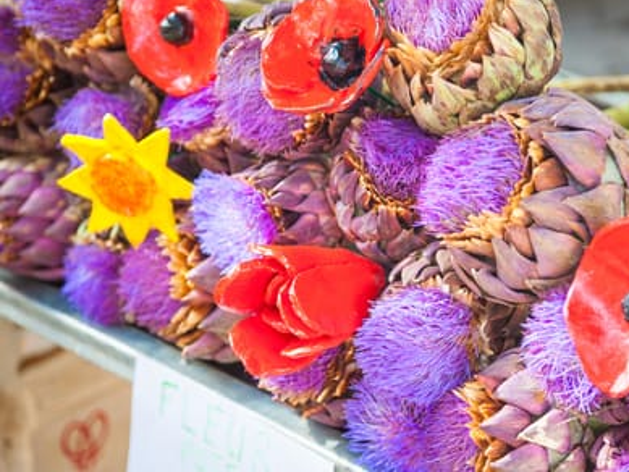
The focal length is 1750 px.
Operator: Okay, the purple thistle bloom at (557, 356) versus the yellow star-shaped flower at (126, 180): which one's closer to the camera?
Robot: It's the purple thistle bloom.
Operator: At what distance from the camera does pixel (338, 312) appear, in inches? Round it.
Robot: 31 inches from the camera.
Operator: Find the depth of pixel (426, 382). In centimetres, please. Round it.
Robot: Around 78 centimetres.
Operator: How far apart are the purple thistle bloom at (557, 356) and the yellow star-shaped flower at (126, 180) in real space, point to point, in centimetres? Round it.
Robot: ~26 centimetres
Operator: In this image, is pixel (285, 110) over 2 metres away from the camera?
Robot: no
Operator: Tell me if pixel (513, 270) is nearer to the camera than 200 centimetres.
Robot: yes
